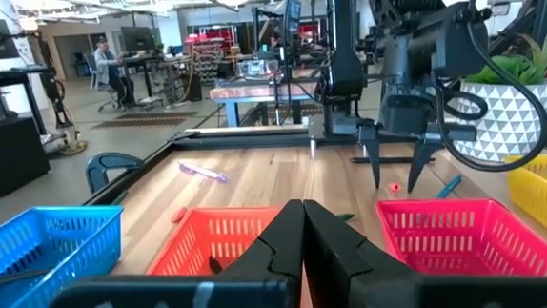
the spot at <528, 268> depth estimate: 23.1 cm.
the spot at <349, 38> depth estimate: 60.2 cm.
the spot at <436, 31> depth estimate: 34.0 cm.
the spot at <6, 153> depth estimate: 264.8 cm.
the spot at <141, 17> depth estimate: 474.6 cm.
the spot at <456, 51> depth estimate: 33.2 cm.
